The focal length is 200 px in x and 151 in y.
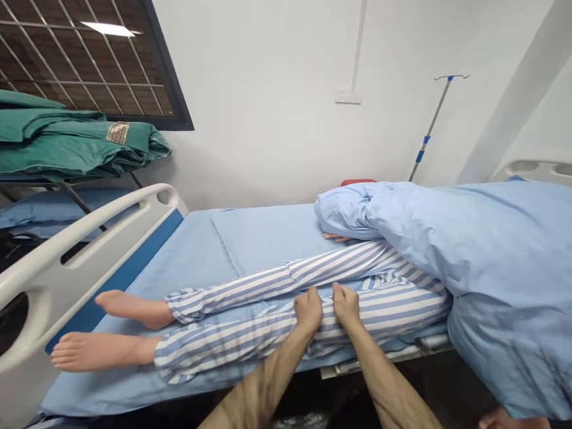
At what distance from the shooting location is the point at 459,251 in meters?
0.380

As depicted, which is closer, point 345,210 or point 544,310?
point 544,310

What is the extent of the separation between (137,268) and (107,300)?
0.986ft

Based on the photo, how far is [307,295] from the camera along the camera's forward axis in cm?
46.1

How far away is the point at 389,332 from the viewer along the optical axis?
458mm

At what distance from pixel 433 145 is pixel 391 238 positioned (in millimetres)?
1237

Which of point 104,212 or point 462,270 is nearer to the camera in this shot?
point 462,270

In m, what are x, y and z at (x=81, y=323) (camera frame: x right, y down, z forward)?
(-0.482, 0.348, 0.595)

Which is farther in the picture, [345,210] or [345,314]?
[345,210]

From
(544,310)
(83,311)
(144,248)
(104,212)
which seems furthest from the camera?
(144,248)

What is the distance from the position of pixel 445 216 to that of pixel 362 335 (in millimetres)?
405

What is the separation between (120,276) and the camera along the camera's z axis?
73.2cm

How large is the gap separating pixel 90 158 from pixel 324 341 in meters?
1.257

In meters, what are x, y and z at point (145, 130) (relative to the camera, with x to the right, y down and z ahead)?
(-0.726, -0.592, 1.216)

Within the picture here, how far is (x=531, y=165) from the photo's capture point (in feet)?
3.438

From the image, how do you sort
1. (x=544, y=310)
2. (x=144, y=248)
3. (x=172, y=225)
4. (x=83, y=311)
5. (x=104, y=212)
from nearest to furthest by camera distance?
(x=544, y=310) → (x=83, y=311) → (x=104, y=212) → (x=144, y=248) → (x=172, y=225)

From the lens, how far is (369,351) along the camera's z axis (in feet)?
1.176

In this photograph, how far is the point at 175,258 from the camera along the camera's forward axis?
0.855 metres

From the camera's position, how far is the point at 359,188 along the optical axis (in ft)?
2.703

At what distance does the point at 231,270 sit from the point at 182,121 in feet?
4.056

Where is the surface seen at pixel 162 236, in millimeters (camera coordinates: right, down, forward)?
(-499, 119, 955)

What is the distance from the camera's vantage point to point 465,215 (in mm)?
450

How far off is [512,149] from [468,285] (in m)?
1.528
